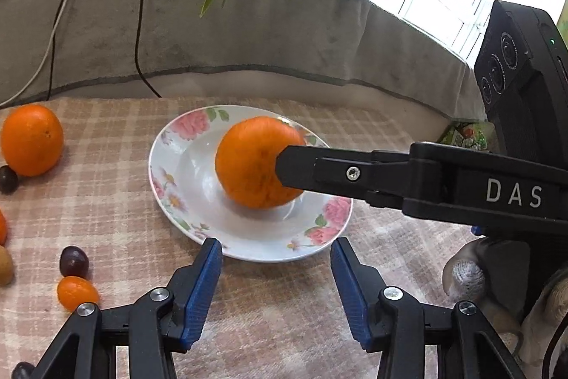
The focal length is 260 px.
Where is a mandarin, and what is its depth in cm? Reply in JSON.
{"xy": [250, 147], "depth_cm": 17.0}
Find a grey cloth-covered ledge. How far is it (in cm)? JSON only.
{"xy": [285, 22], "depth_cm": 31.2}
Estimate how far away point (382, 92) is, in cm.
47.8
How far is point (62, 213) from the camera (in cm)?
15.9
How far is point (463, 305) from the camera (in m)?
0.063
